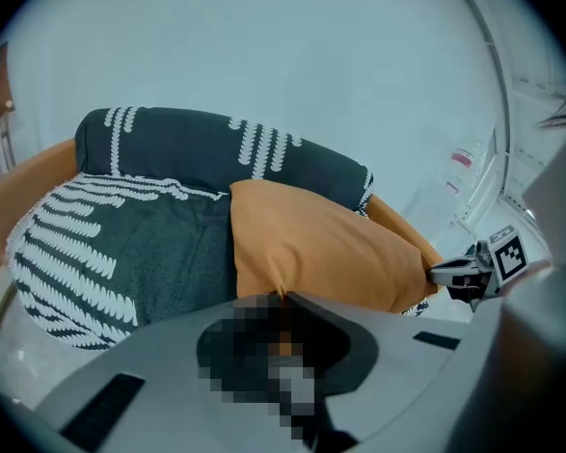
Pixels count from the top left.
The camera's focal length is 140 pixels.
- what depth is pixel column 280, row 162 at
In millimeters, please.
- roughly 579 millimeters
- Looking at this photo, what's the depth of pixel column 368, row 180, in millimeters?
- roughly 741 millimeters
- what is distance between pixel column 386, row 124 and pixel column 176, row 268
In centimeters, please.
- roughly 107.6 centimeters
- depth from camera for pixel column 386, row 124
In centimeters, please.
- roughly 60.3 centimeters
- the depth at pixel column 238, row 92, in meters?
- roughly 0.435 meters
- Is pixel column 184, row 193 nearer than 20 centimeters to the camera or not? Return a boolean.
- false
